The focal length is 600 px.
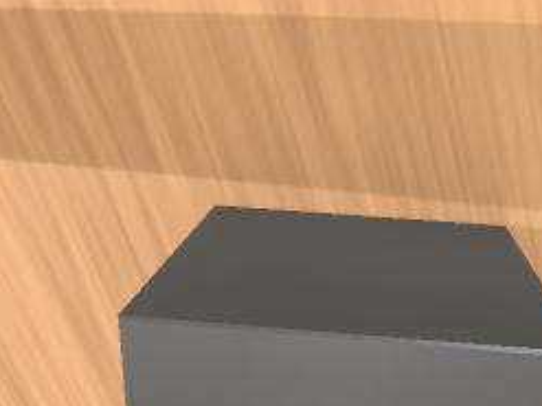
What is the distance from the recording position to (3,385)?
254 millimetres

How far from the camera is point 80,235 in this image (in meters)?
0.229

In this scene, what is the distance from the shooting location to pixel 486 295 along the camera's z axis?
5.76 inches

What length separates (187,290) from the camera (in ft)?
0.483

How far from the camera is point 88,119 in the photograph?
21.6 centimetres

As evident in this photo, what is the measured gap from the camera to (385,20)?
190 mm

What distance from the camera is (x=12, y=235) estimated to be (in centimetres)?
23.4

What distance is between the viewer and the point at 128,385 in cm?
13.8
